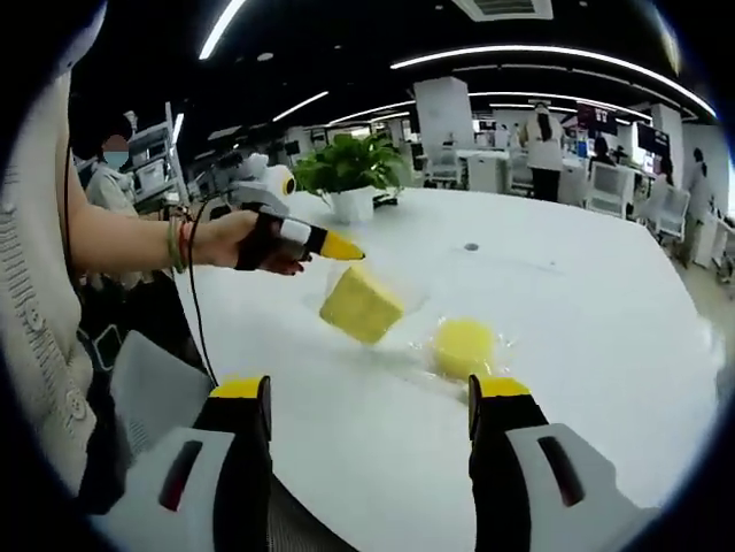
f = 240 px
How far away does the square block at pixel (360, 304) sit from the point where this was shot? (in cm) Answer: ~29.4 cm
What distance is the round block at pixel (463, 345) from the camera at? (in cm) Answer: ~27.8 cm
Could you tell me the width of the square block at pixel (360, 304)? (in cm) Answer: ~8.7 cm
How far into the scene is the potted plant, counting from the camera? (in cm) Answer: ~73.3 cm
